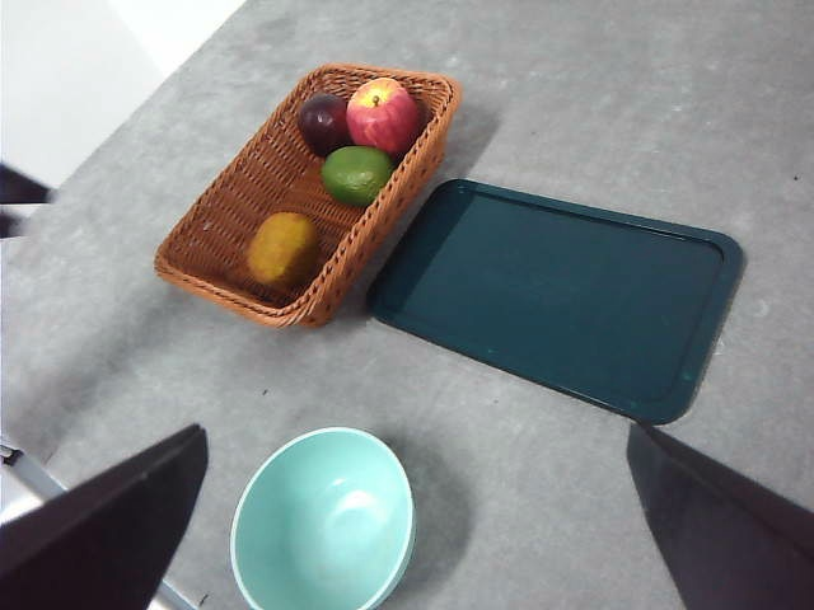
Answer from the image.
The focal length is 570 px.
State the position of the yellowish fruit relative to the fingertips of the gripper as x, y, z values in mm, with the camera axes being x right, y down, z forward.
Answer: [-119, -77, 375]
